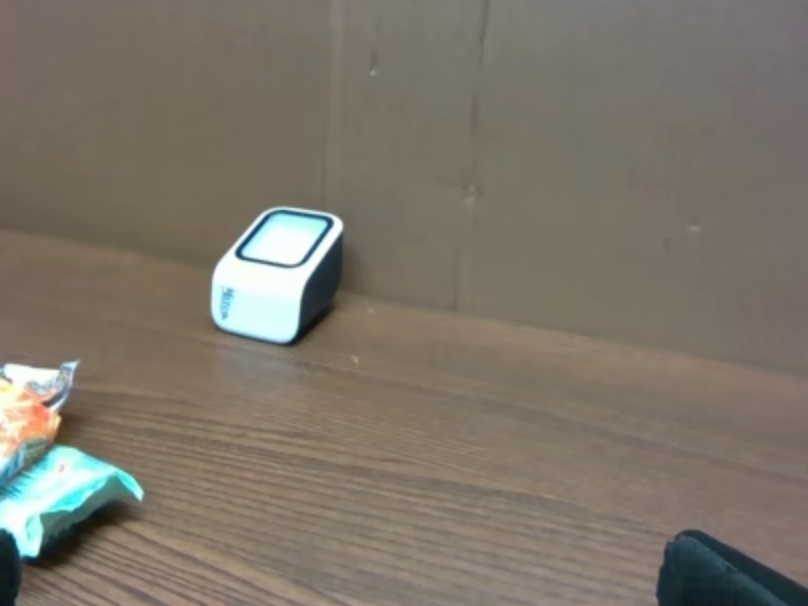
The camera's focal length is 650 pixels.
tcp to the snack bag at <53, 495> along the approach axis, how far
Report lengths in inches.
About 7.6 inches.

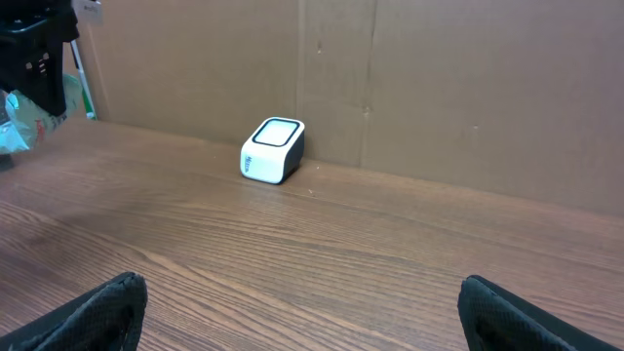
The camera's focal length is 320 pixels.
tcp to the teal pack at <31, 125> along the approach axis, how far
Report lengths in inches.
About 8.9 inches.

